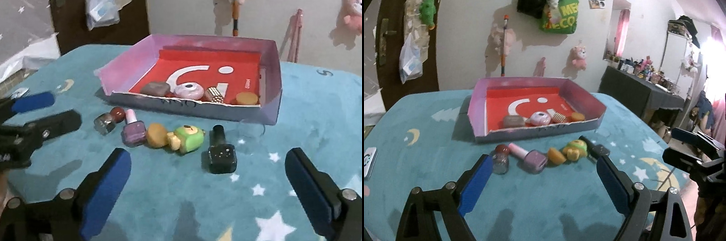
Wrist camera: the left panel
open gripper how much for the black glittery nail polish bottle @ [222, 153], in centimeters? Just the number. 3.3
Could you estimate how far the black glittery nail polish bottle @ [222, 153] is from the camera, in centimeters? Just the number. 25.7
